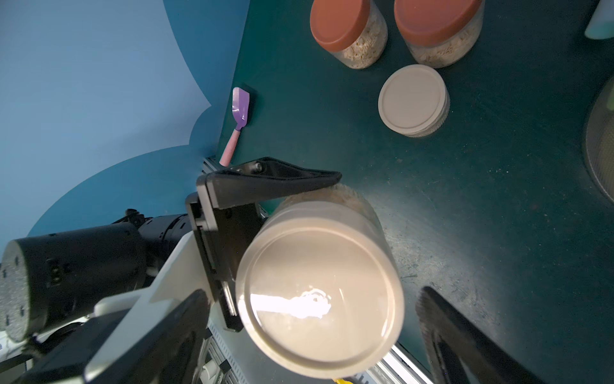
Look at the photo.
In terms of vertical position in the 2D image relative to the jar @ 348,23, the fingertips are further down.
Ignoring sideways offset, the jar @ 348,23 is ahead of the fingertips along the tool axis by 26.7 cm.
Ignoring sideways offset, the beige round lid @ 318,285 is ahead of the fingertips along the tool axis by 0.6 cm.
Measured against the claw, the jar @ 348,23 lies right.
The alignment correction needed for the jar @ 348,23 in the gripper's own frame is 5.0 cm to the right and 13.2 cm up.
